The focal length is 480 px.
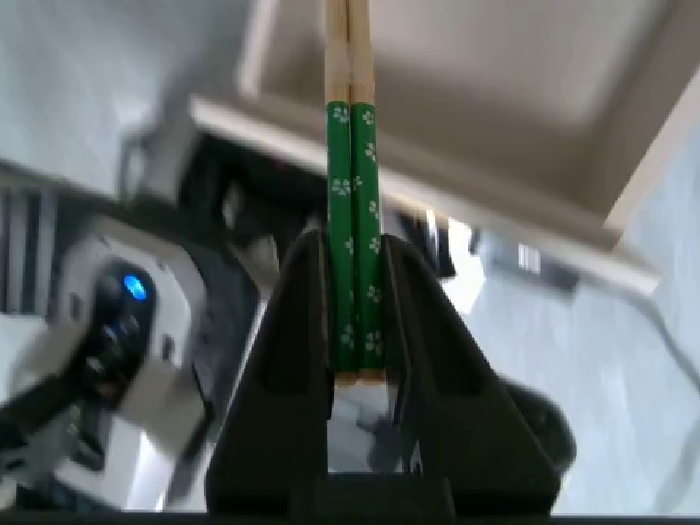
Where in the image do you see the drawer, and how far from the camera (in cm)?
[670, 118], 37.7 cm

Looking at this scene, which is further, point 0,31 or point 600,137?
point 0,31

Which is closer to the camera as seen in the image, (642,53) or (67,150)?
(642,53)

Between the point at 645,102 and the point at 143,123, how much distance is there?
0.886m

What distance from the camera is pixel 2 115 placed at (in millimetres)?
1040

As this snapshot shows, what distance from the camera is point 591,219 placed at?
43.0cm

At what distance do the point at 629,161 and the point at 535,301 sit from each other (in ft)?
1.730

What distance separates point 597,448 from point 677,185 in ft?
1.823

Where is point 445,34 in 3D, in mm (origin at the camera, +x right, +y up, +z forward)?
(98, 236, 498)

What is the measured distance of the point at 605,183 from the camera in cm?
44.7

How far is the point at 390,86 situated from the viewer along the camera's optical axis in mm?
527

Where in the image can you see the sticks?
(349, 146)

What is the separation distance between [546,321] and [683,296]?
22.2cm

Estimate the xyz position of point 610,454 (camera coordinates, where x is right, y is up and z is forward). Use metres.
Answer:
(0.536, -0.397, 1.023)

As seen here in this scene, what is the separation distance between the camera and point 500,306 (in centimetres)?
92.6

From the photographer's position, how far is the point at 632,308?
886 mm

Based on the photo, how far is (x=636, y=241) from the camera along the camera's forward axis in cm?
84.2

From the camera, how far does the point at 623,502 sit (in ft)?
3.509
